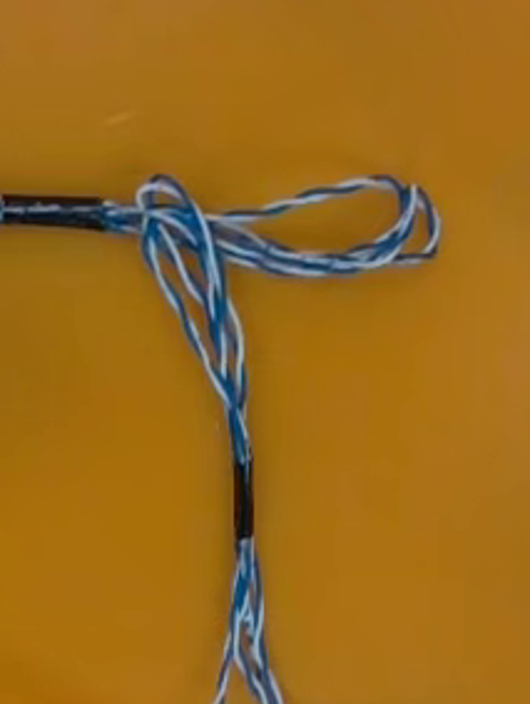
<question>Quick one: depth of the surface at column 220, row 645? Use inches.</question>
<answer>Around 9.0 in</answer>
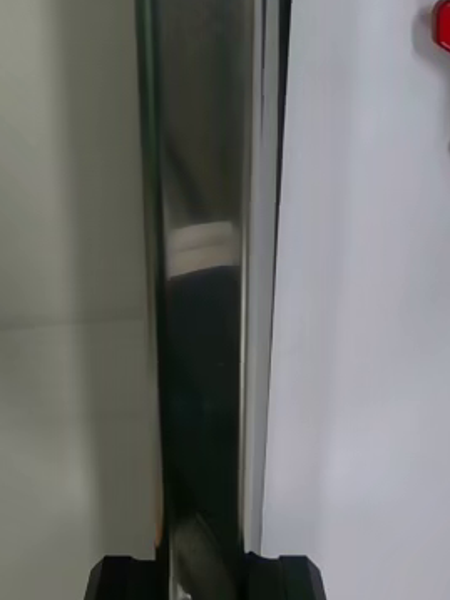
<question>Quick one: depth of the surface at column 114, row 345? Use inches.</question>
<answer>Around 4.3 in</answer>
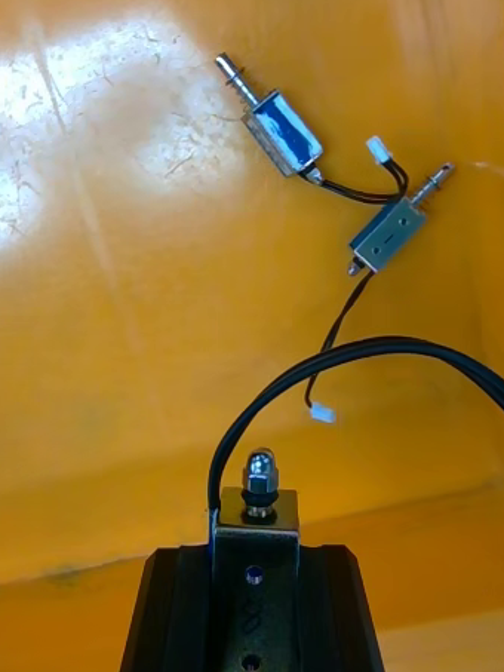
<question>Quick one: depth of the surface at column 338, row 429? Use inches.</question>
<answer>Around 10.9 in</answer>
